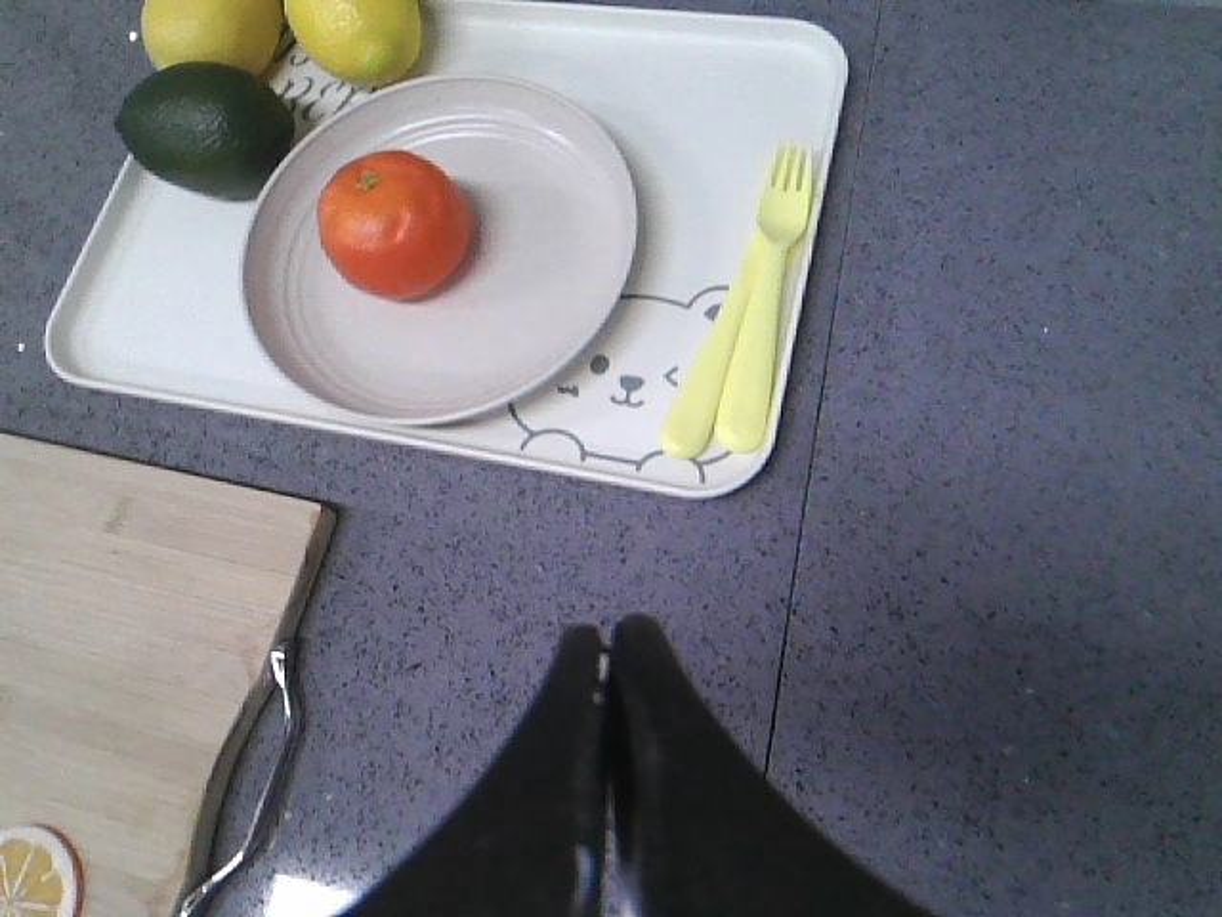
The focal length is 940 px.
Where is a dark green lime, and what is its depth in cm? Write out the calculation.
Pixel: (205, 125)
Endpoints: (176, 185), (235, 67)
Apparent size = sqrt((235 - 176)^2 + (185 - 67)^2) = 132 px
Actual size ≈ 6.7 cm
Depth = focal length * actual size / apparent size = 940 * 6.7 / 132 = 47.7 cm
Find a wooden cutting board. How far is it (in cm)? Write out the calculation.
Pixel: (155, 583)
Endpoints: (82, 862), (168, 470)
Apparent size = sqrt((168 - 82)^2 + (862 - 470)^2) = 401 px
Actual size ≈ 16.7 cm
Depth = focal length * actual size / apparent size = 940 * 16.7 / 401 = 39.1 cm
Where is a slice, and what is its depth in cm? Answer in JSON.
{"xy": [41, 868], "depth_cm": 38.3}
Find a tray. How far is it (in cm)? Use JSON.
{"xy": [697, 94], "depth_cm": 49.5}
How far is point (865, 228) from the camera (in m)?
0.457
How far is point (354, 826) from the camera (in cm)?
38.8
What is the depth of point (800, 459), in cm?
41.9
